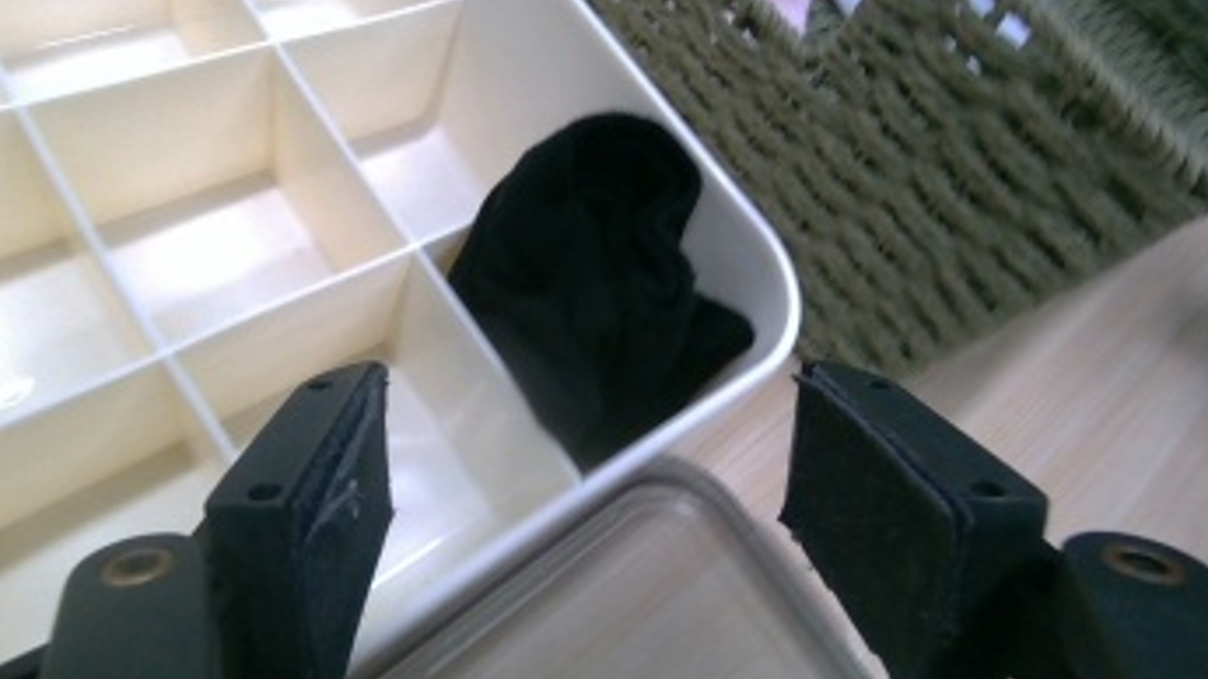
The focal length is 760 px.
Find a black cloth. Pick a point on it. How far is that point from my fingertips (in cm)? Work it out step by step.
Where the fingertips would meet: pixel (584, 418), depth ≈ 11.4 cm
Black cloth: pixel (572, 271), depth ≈ 16.8 cm
Ahead = object depth - fingertip depth = 16.8 - 11.4 = 5.4 cm
Right of the fingertips ≈ 0.2 cm
Down from the fingertips ≈ -2.9 cm
Distance = √(ahead² + right² + down²) = √(5.4² + 0.2² + (-2.9)²) = 6.1 cm
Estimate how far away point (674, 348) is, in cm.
15.6
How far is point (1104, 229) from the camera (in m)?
0.17
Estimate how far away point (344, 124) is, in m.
0.22
